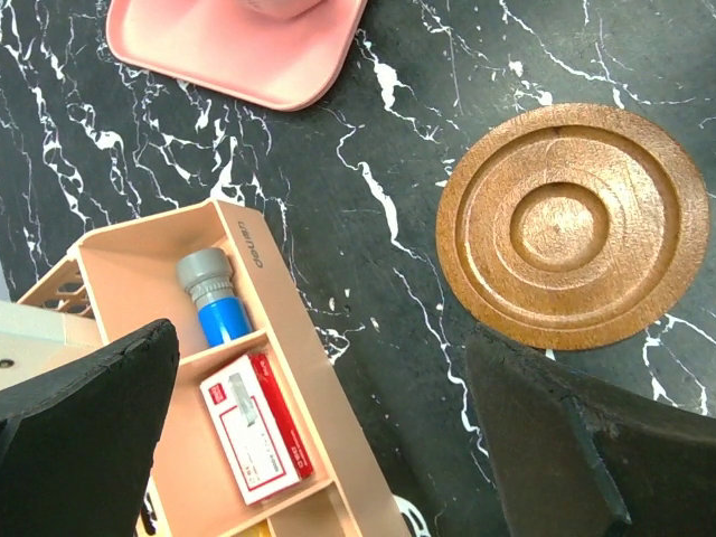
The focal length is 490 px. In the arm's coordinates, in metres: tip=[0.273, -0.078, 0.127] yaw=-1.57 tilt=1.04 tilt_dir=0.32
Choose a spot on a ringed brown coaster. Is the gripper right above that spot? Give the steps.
Ringed brown coaster: at (572, 220)
Spot straight below the gripper: (429, 323)
Gap right in the picture ≈ 0.068 m
Gap up in the picture ≈ 0.046 m
Picture right, in the arm's axes = (cos(yaw), sin(yaw)) = (cos(-1.57), sin(-1.57)) = (0.001, -1.000)
Picture up, in the arm's axes = (-sin(yaw), cos(yaw)) = (1.000, 0.001)
Move = gap right × picture right + gap up × picture up = 0.068 × (0.001, -1.000) + 0.046 × (1.000, 0.001) = (0.046, -0.068) m
Target = tip + move = (0.273, -0.078) + (0.046, -0.068) = (0.319, -0.146) m
Distance to move = √(0.046² + (-0.068)²) = 0.082 m
Lined up (within 0.02 m)? 0.082 ≥ 0.02, so no
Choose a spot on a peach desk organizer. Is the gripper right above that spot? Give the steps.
Peach desk organizer: at (111, 284)
Spot straight below the gripper: (429, 323)
Gap right in the picture ≈ -0.151 m
Gap up in the picture ≈ 0.020 m
Picture right, in the arm's axes = (cos(yaw), sin(yaw)) = (cos(-1.57), sin(-1.57)) = (0.001, -1.000)
Picture up, in the arm's axes = (-sin(yaw), cos(yaw)) = (1.000, 0.001)
Move = gap right × picture right + gap up × picture up = -0.151 × (0.001, -1.000) + 0.020 × (1.000, 0.001) = (0.020, 0.151) m
Target = tip + move = (0.273, -0.078) + (0.020, 0.151) = (0.293, 0.073) m
Distance to move = √(0.020² + 0.151²) = 0.152 m
Lined up (within 0.02 m)? 0.152 ≥ 0.02, so no
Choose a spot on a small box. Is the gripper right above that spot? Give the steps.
Small box: at (269, 461)
Spot straight below the gripper: (429, 323)
Gap right in the picture ≈ -0.072 m
Gap up in the picture ≈ -0.069 m
Picture right, in the arm's axes = (cos(yaw), sin(yaw)) = (cos(-1.57), sin(-1.57)) = (0.001, -1.000)
Picture up, in the arm's axes = (-sin(yaw), cos(yaw)) = (1.000, 0.001)
Move = gap right × picture right + gap up × picture up = -0.072 × (0.001, -1.000) + (-0.069) × (1.000, 0.001) = (-0.069, 0.072) m
Target = tip + move = (0.273, -0.078) + (-0.069, 0.072) = (0.204, -0.006) m
Distance to move = √((-0.069)² + 0.072²) = 0.100 m
Lined up (within 0.02 m)? 0.100 ≥ 0.02, so no
